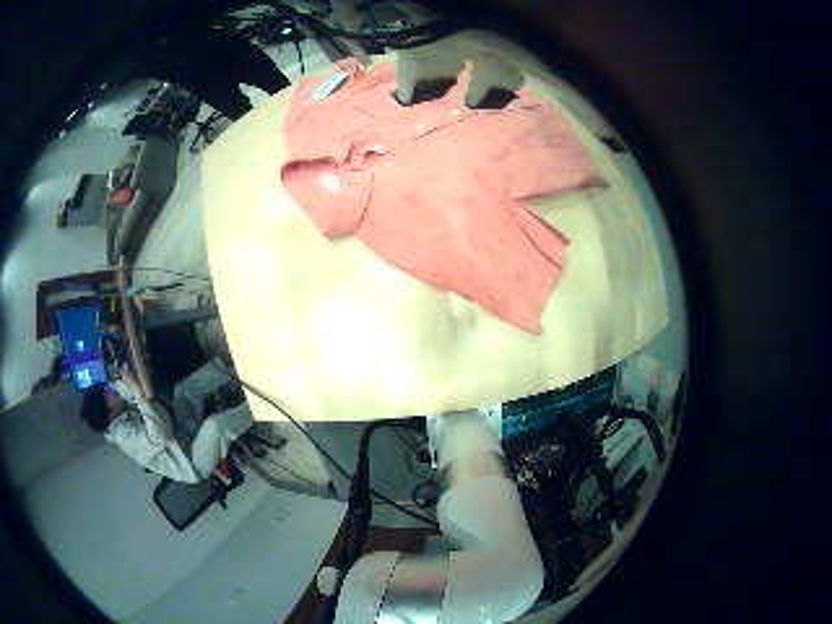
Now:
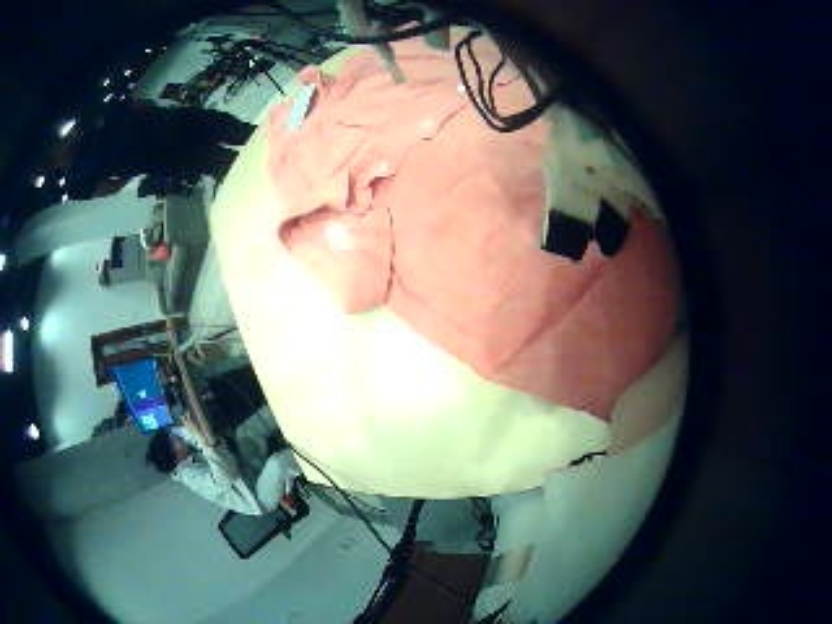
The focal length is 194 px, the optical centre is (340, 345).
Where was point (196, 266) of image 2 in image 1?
[153, 214]
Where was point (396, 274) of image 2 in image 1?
[368, 214]
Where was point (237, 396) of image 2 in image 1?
[176, 354]
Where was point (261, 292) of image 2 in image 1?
[243, 221]
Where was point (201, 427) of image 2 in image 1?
[140, 380]
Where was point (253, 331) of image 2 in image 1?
[224, 258]
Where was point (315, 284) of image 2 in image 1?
[300, 216]
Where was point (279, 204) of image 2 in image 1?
[288, 148]
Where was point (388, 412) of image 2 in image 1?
[344, 325]
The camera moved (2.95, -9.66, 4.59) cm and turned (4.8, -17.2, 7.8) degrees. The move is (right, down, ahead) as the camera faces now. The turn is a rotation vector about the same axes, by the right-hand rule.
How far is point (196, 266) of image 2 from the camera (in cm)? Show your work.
Same point in image 1: (153, 214)
Lens distortion: too large to triangulate
Estimated depth ≈ 248.0 cm
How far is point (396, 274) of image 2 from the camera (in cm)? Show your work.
Same point in image 1: (368, 214)
Lens distortion: too large to triangulate
Estimated depth ≈ 18.3 cm
